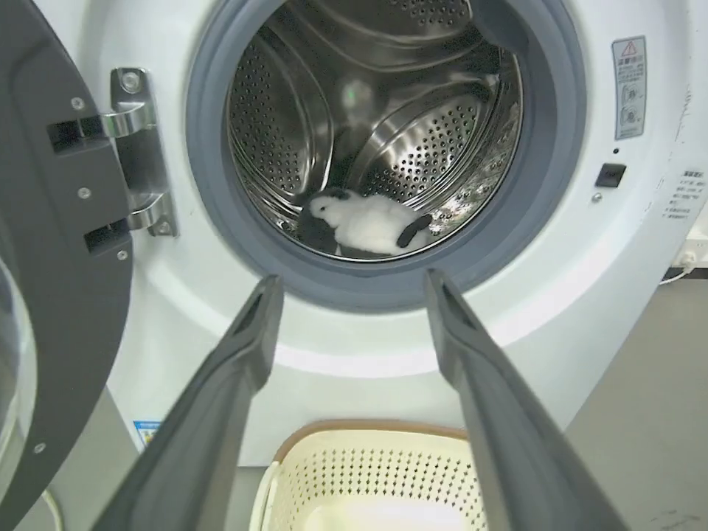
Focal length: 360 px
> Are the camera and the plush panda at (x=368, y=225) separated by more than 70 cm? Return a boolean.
false
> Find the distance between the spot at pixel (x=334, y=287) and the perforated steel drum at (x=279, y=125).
around 38.7 cm
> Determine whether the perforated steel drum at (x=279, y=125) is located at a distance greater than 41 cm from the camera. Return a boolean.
true
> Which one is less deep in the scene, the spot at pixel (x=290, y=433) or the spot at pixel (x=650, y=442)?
the spot at pixel (x=290, y=433)
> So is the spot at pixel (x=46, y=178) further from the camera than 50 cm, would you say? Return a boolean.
false
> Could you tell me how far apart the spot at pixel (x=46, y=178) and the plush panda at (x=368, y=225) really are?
around 37.5 cm
